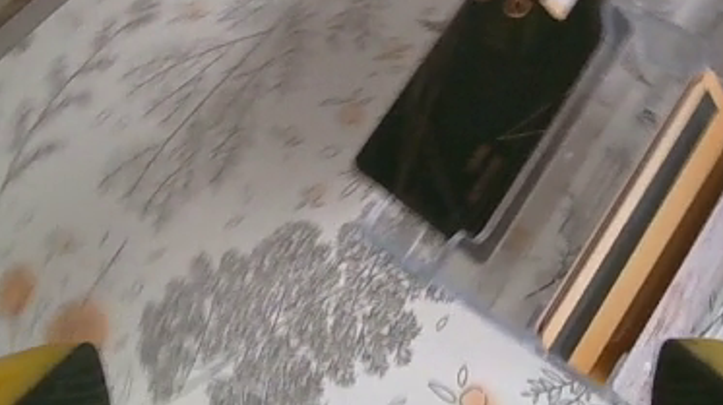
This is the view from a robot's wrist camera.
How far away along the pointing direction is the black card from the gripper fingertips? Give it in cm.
11
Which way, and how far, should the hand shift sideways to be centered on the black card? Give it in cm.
3 right
